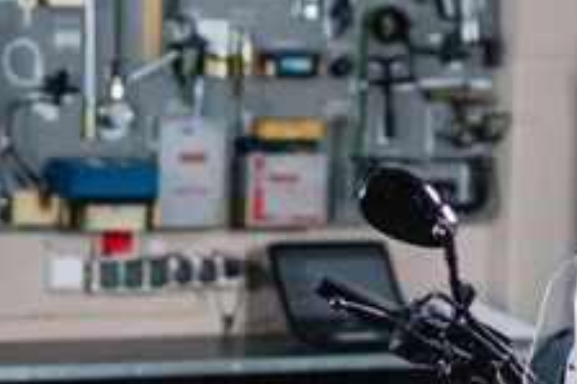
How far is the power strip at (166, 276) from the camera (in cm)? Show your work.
Opposite edges: (85, 276), (246, 269)
True size ~ 40.8 cm
Size in the image = sqrt((246 - 85)**2 + (276 - 269)**2) = 161 px
Focal length ~ 2820 px
Distance from the camera = focal length * true size / size in the image = 2820 * 40.8 / 161 = 714.6 cm
